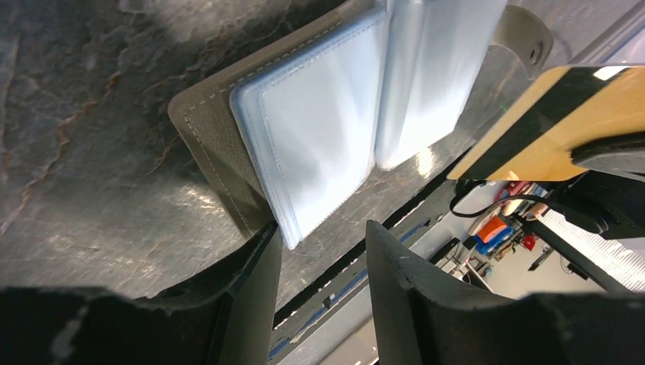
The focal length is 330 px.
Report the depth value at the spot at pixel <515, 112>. That's 10.2 centimeters.
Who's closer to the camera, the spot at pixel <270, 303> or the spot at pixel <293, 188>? The spot at pixel <270, 303> is closer to the camera.
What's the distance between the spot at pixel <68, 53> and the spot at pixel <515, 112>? They're about 11.9 centimeters apart.
